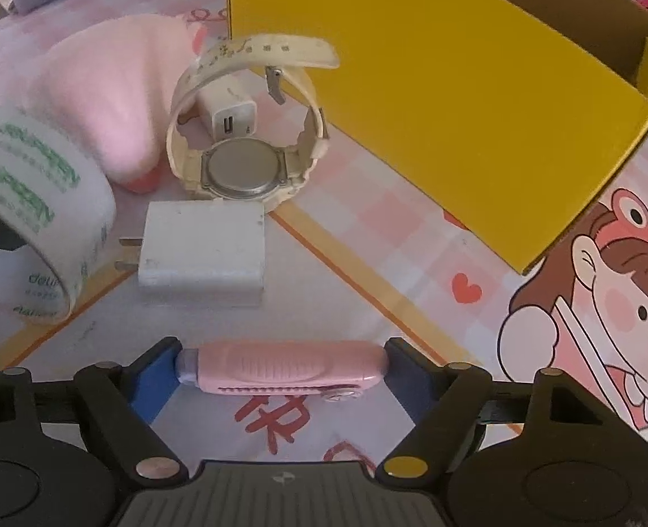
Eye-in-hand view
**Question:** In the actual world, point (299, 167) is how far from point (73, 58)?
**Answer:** approx 120 millimetres

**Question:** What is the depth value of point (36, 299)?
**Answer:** Around 145 millimetres.

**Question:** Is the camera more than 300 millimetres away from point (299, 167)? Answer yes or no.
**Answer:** No.

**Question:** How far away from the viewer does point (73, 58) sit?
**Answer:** About 148 millimetres from the camera.

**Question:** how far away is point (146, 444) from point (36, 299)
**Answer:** approx 123 millimetres

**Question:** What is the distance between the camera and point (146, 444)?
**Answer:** Roughly 61 millimetres.

